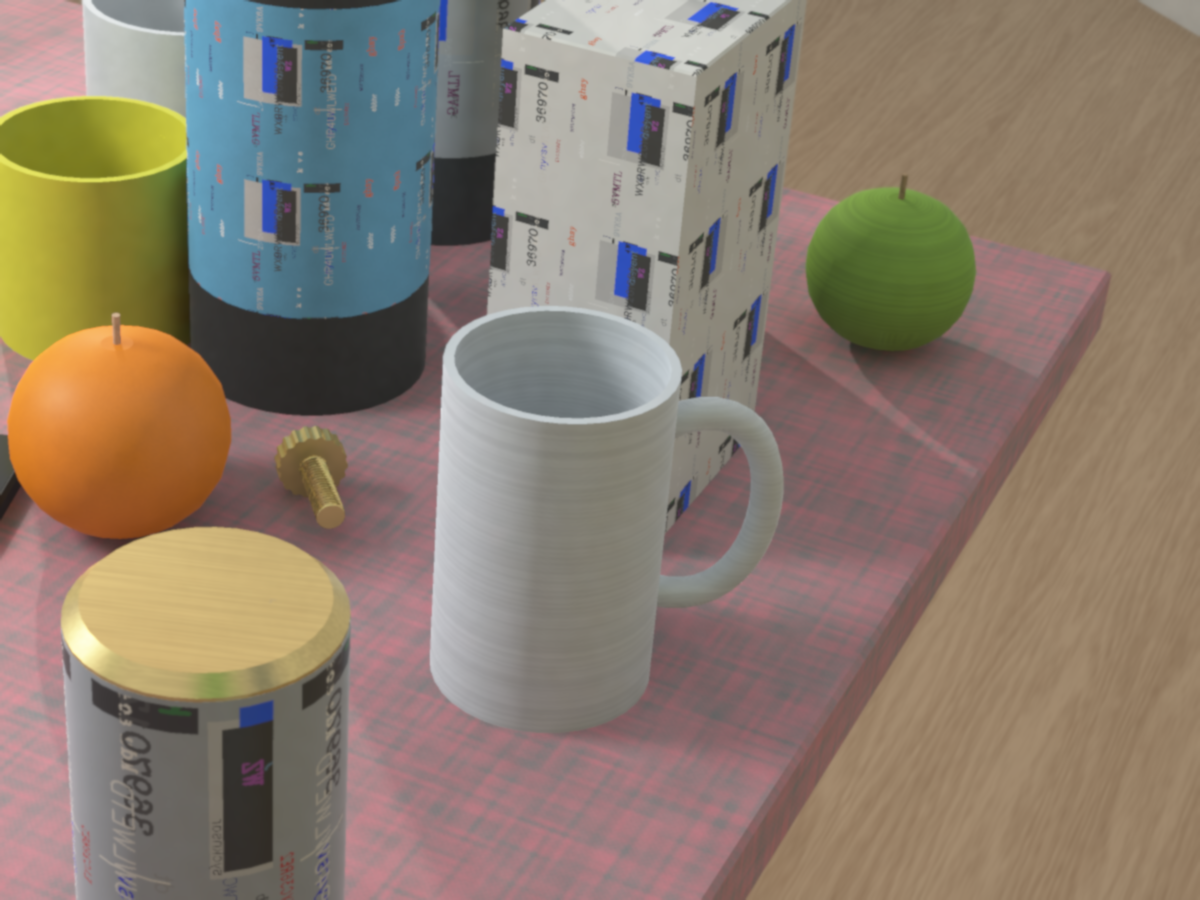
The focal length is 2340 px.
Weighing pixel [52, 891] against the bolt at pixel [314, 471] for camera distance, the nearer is pixel [52, 891].
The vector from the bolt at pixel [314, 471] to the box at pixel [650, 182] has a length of 157 millimeters.
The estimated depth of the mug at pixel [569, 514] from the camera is 659 millimeters.
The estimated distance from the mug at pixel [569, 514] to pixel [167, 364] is 162 millimeters.
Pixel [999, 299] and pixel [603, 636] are 344 millimeters apart.
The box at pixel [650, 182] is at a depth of 718 millimeters.
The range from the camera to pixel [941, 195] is 3214 millimeters.
